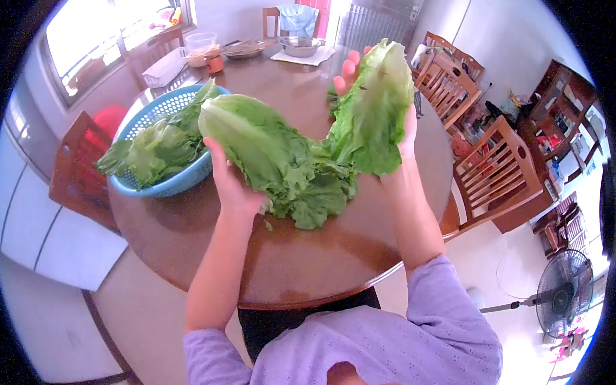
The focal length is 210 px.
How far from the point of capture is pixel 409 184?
0.837ft

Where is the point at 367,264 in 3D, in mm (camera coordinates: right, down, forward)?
(118, 141, 377)

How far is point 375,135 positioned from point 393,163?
0.040 meters

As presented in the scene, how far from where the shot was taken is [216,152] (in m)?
0.250

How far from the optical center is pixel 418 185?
26.4 centimetres

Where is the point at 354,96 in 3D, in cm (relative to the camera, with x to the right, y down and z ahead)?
(5.7, -11.9, 23.0)

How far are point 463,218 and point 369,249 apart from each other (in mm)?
787

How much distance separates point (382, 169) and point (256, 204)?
18.6cm

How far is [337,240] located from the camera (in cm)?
38.2

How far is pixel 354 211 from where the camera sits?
391 mm

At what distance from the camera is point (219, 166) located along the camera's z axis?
0.257 m

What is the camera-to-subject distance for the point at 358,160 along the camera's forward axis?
24.8 cm

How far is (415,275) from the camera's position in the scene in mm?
286

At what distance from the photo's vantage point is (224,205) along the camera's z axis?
0.274 meters

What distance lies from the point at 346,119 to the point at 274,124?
0.095m

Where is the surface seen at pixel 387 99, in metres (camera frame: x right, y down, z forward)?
(0.096, -0.115, 0.219)
